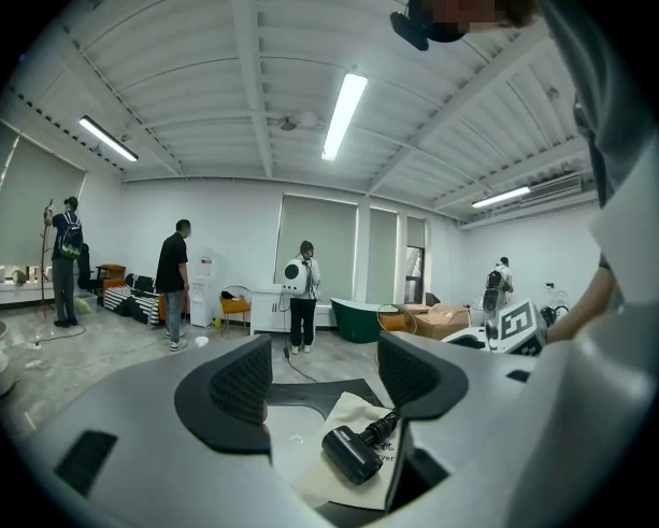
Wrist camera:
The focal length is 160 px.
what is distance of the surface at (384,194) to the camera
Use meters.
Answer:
3.015 meters
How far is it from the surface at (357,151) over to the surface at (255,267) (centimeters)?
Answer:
253.2 centimeters
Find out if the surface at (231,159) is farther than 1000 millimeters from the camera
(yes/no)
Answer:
Yes
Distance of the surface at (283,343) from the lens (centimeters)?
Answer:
223.7 centimeters
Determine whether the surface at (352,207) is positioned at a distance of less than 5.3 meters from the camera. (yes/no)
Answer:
Yes
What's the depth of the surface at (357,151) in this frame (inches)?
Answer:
81.6 inches
